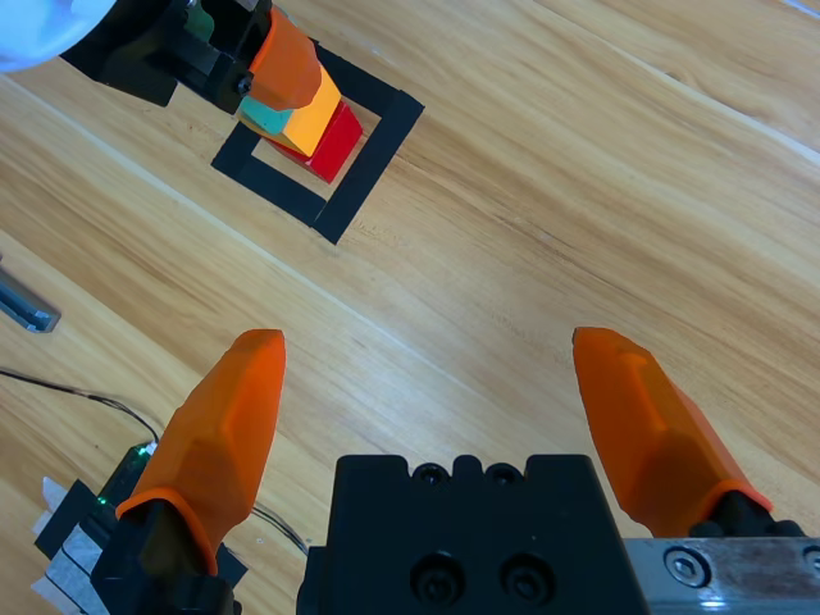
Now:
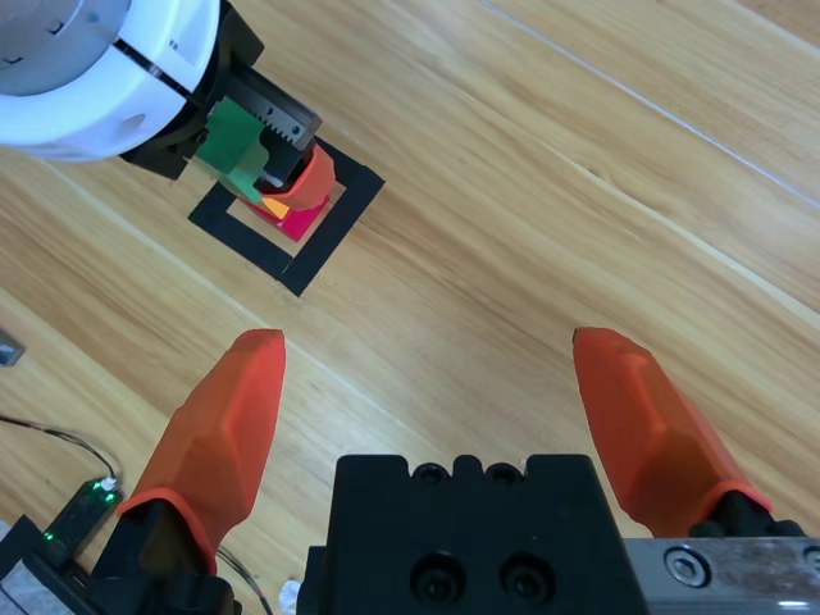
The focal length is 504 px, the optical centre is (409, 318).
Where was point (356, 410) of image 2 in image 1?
[405, 366]
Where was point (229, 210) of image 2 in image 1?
[255, 153]
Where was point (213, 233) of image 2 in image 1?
[239, 180]
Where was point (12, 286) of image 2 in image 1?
[41, 249]
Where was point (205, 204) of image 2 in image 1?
[228, 147]
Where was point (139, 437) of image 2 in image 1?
[180, 401]
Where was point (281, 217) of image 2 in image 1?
[309, 154]
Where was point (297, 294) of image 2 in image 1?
[334, 241]
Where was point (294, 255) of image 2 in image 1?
[327, 198]
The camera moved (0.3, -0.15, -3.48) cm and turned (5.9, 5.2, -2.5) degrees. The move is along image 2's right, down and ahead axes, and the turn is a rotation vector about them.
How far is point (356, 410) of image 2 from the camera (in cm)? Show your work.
In image 1: (405, 366)
Lens distortion: small
Corrected for the turn = (405, 366) rotated by (-5.9, -5.2, 2.5) degrees = (355, 418)
Parallax in y = 418 - 410 = 8 px, too small to triangulate
Depth ≈ 33.8 cm
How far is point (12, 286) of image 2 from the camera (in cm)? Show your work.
In image 1: (41, 249)
Lens distortion: small
Corrected for the turn = (41, 249) rotated by (-5.9, -5.2, 2.5) degrees = (-27, 280)
Parallax in x = -27 - 12 = -39 px
Pixels from centre = -27 - 409 = -436 px
Depth = (focal length · move right - pixels from centre · move ahead) / parallax = (504 · 0.3 - (-436) · (-3.48)) / (-39) = (151.2 - 1517.28) / (-39) = -1366.08 / (-39) = 35.0 cm
